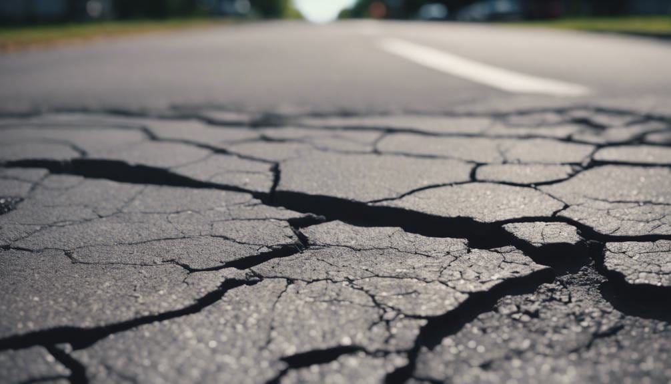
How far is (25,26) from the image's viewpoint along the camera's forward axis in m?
15.7

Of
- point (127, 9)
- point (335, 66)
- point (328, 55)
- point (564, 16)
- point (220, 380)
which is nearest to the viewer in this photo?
point (220, 380)

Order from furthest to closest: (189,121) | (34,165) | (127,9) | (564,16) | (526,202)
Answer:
(127,9) > (564,16) > (189,121) > (34,165) > (526,202)

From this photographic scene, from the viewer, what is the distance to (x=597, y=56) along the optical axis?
595cm

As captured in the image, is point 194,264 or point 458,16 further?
point 458,16

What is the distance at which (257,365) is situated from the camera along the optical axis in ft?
3.84

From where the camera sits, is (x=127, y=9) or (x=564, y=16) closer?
(x=564, y=16)

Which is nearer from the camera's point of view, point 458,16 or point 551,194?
point 551,194

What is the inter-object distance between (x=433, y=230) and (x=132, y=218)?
101cm

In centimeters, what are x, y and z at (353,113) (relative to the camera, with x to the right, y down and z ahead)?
(11, -48, 347)

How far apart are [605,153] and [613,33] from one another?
25.4 ft

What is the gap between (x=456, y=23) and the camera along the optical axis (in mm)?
17672

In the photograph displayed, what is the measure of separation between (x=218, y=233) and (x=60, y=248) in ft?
1.53

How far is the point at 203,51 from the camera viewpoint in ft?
26.3

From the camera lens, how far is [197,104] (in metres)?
3.86

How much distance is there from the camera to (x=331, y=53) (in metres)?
7.38

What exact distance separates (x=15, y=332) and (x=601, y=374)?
4.11 feet

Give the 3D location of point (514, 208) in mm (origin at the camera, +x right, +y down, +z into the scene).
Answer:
(598, 56, 1918)

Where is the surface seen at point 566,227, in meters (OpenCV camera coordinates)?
(0.71, 0.11, 1.76)

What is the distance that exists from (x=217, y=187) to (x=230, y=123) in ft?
3.72

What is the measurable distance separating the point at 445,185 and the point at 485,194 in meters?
0.16

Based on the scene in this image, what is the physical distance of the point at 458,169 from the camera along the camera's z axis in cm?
233

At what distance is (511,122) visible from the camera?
312 cm
